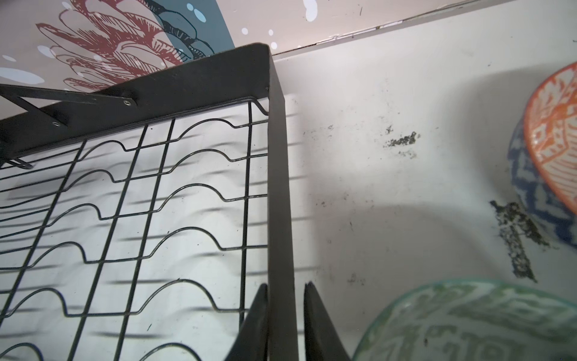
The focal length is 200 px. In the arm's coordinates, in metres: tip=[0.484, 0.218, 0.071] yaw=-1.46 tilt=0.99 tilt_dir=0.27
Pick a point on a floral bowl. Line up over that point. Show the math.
Floral bowl: pixel (453, 320)
Spot straight below the gripper: (285, 293)
Gap right in the image ≈ 0.079 m
Gap up in the image ≈ -0.012 m
Image right, in the arm's axes = (cos(yaw), sin(yaw)) = (cos(-1.46), sin(-1.46)) = (0.111, -0.994)
Image up, in the arm's axes = (-sin(yaw), cos(yaw)) = (0.994, 0.111)
Move = gap right * image right + gap up * image up = 0.079 * (0.111, -0.994) + (-0.012) * (0.994, 0.111) = (-0.003, -0.080) m
New position = tip + move = (0.484, 0.218) + (-0.003, -0.080) = (0.481, 0.138) m
Distance to move = sqrt((-0.003)^2 + (-0.080)^2) = 0.080 m
Lined up before moving (within 0.02 m)? 0.080 >= 0.02, so no
